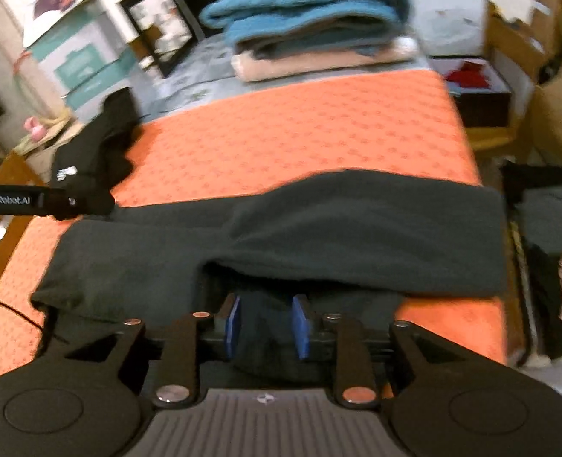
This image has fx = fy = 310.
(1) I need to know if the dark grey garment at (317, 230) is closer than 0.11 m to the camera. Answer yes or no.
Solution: No.
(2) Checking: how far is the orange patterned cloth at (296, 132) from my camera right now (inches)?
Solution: ~15.8 in.
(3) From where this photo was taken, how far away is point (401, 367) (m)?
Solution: ~0.073 m.
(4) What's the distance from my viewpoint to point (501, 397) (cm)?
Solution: ~4.8 cm.
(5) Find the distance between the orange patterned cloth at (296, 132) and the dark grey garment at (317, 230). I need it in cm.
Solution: ~19.9 cm.
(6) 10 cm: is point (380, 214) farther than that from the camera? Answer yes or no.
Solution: Yes.
